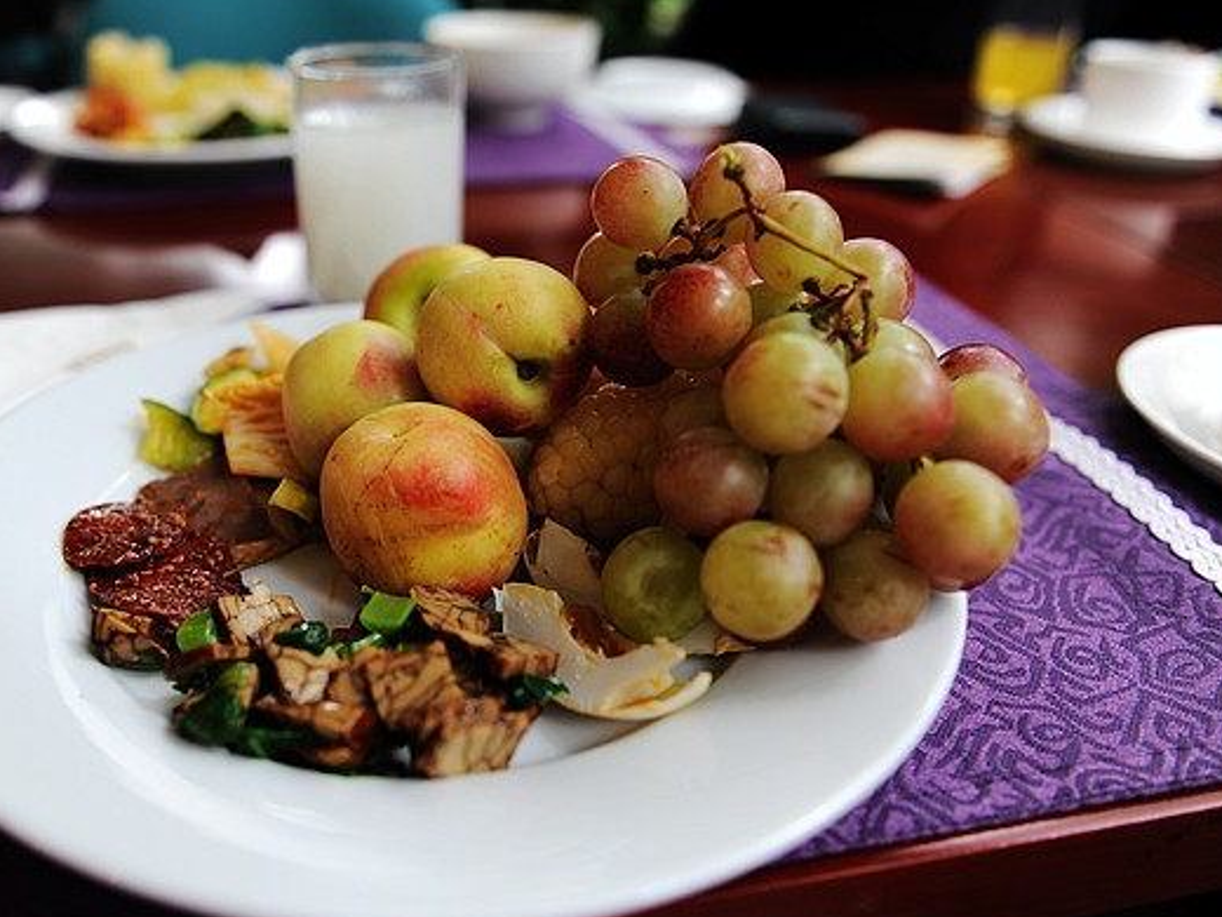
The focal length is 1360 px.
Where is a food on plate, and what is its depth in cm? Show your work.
Location: (572, 480)
Opposite edges: (92, 607), (1016, 360)
Apparent size = √((1016 − 92)² + (607 − 360)²) = 956 px
Physical size ≈ 21.5 cm
Distance from the camera = focal length × physical size / apparent size = 1360 × 21.5 / 956 = 30.6 cm
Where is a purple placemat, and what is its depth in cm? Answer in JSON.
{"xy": [276, 179], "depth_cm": 68.6}
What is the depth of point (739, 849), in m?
0.226
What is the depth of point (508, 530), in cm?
32.2
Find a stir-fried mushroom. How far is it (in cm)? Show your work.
Location: (374, 687)
Opposite edges: (168, 673), (539, 706)
Apparent size = √((539 − 168)² + (706 − 673)²) = 372 px
Physical size ≈ 7.3 cm
Distance from the camera = focal length × physical size / apparent size = 1360 × 7.3 / 372 = 26.7 cm
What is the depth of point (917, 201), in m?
0.643
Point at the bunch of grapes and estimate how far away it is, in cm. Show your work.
Location: (797, 415)
Opposite edges: (638, 156), (920, 612)
Apparent size = √((920 − 638)² + (612 − 156)²) = 536 px
Physical size ≈ 11.2 cm
Distance from the camera = focal length × physical size / apparent size = 1360 × 11.2 / 536 = 28.4 cm
